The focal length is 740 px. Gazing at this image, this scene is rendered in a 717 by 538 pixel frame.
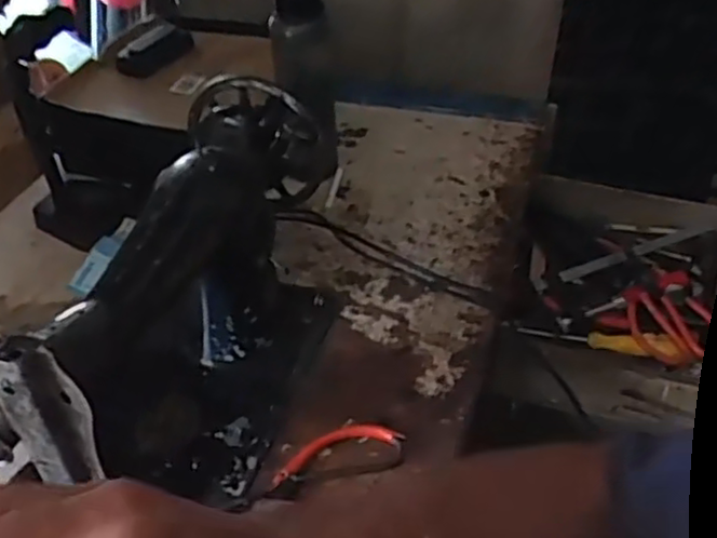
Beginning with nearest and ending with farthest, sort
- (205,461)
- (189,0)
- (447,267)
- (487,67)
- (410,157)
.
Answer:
(205,461) → (447,267) → (410,157) → (487,67) → (189,0)

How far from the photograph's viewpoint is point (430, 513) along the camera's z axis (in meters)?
0.355

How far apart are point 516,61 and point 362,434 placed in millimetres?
769

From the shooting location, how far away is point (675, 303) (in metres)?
0.840

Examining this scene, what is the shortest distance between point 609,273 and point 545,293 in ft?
0.267

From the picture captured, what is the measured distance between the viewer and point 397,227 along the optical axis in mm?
824

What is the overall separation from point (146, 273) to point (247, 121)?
0.183 metres

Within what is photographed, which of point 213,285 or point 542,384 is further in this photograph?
point 542,384

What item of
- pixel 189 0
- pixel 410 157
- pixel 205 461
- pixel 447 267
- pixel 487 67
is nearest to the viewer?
pixel 205 461

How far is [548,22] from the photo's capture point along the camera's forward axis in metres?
1.116

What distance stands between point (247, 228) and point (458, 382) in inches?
8.87

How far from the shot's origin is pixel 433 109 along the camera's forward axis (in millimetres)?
1014

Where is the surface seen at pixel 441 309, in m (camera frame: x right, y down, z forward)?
(0.080, 0.039, 0.716)

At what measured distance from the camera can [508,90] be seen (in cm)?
120.4

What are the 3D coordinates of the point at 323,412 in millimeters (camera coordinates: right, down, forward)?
(-30, 120, 620)

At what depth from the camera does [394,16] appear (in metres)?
1.095

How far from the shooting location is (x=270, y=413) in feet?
2.056

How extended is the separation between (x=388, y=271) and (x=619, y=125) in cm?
114.0

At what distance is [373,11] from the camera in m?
1.088

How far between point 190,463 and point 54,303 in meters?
0.251

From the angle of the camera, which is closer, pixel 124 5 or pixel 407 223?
pixel 407 223

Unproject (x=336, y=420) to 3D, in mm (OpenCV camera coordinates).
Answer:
(-18, 126, 613)

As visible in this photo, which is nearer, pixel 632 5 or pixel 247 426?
pixel 247 426
